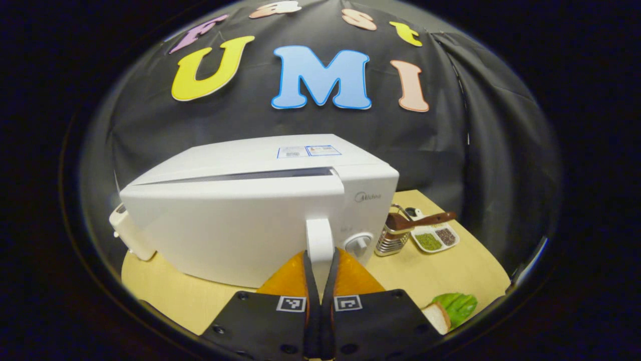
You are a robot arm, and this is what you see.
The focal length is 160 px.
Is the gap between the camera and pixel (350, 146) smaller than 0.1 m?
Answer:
No.
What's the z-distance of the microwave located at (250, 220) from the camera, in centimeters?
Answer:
13.9
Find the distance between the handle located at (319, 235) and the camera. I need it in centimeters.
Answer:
13.0
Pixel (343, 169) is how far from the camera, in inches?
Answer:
6.7
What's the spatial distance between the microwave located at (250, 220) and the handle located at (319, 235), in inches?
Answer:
2.7
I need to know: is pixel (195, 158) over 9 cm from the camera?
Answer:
Yes.
